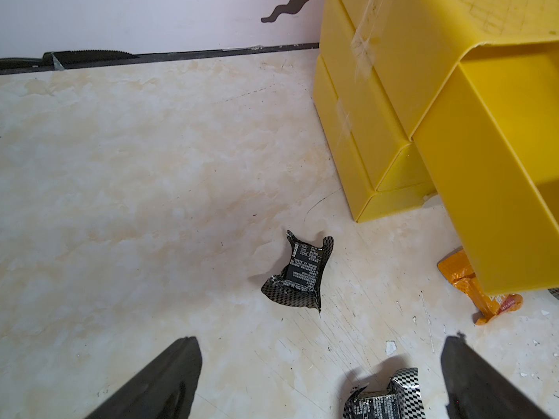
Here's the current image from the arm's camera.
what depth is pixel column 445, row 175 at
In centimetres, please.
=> Approx. 15.1cm.
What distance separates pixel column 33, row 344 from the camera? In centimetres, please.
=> Approx. 27.0cm.
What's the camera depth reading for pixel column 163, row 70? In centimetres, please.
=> Approx. 41.2cm.
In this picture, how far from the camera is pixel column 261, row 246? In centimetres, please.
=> Approx. 30.8cm.
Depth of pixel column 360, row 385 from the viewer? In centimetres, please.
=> Approx. 24.8cm.
